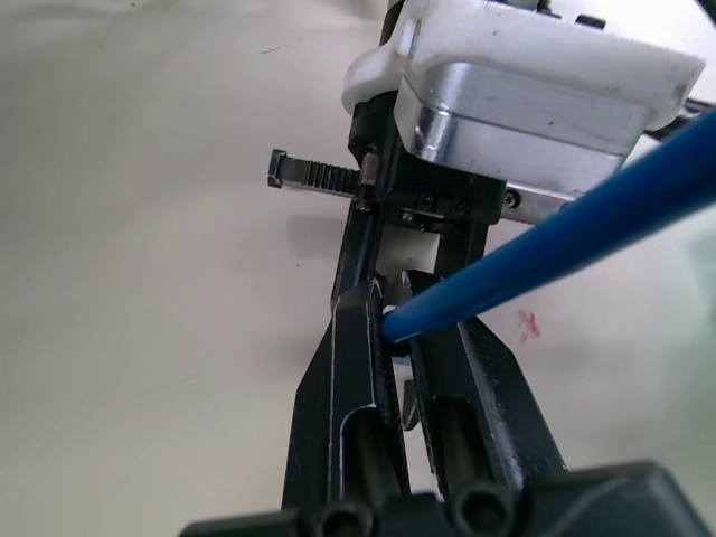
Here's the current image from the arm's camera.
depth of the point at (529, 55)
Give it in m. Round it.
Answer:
Somewhere near 0.07 metres.
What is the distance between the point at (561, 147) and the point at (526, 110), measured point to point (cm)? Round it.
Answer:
Looks like 1 centimetre.
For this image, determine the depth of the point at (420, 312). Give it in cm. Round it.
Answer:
About 7 centimetres from the camera.
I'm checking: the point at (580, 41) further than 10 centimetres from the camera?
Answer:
No.
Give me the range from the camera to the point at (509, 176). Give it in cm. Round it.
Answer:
Estimated at 8 centimetres.
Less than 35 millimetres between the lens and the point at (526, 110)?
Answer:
No.
